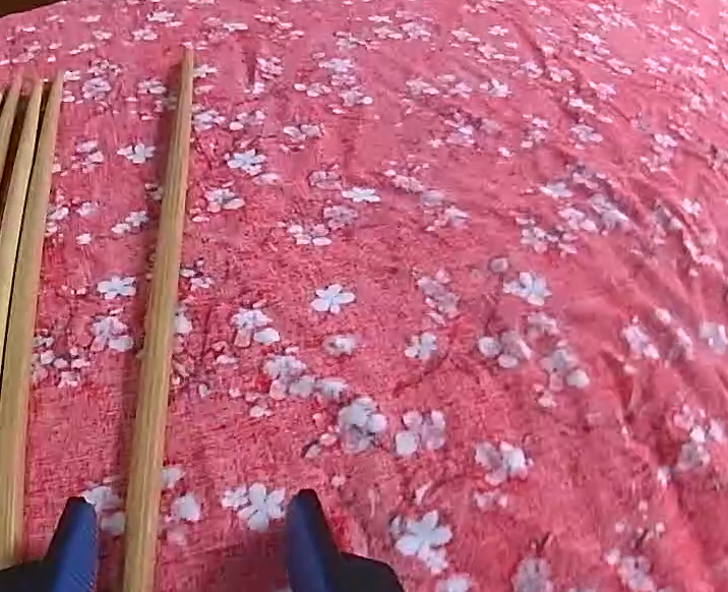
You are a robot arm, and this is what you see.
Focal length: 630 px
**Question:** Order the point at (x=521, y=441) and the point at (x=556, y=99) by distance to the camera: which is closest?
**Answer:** The point at (x=521, y=441), by the look of it.

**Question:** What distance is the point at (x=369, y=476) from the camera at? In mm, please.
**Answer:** 133 mm, roughly.

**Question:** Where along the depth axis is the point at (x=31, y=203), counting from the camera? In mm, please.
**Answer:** Depth: 177 mm.

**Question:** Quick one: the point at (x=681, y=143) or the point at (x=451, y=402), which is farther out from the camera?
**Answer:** The point at (x=681, y=143) lies farther out.

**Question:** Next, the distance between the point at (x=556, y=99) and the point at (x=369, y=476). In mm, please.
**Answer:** approx 184 mm

